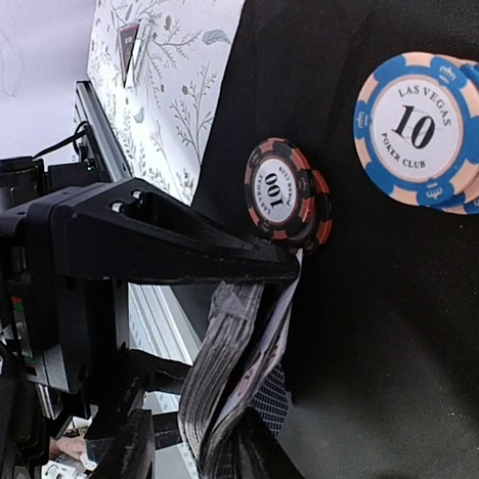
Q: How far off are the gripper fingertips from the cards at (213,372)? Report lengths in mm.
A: 17 mm
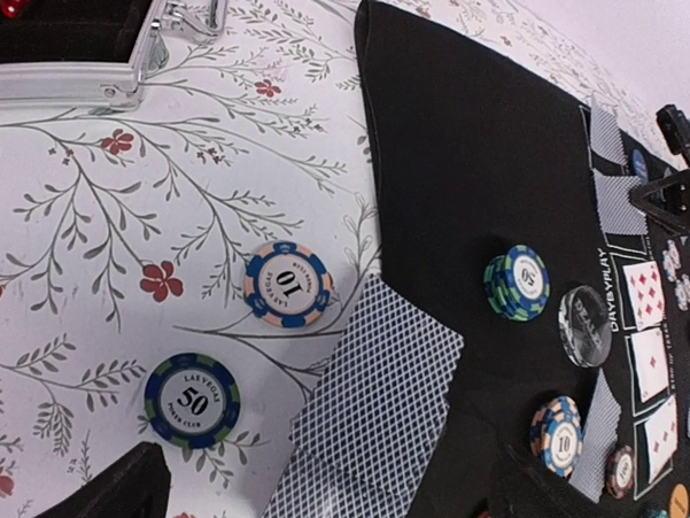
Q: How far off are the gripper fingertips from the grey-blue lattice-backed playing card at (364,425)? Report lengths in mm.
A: 67 mm
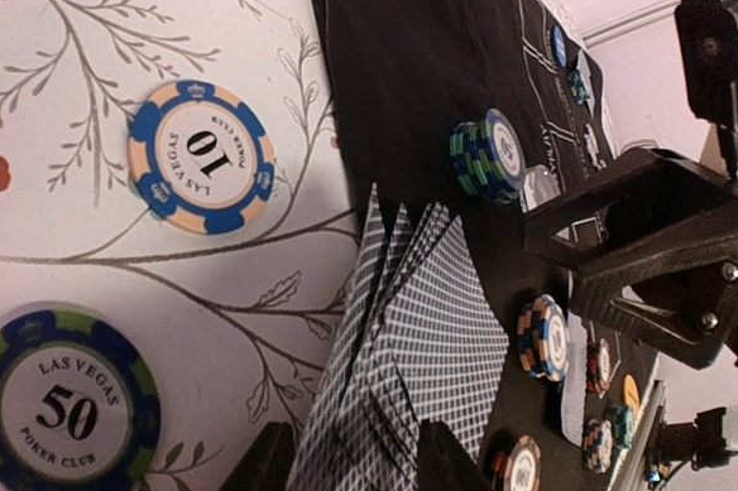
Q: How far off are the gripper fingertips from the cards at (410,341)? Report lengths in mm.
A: 43 mm
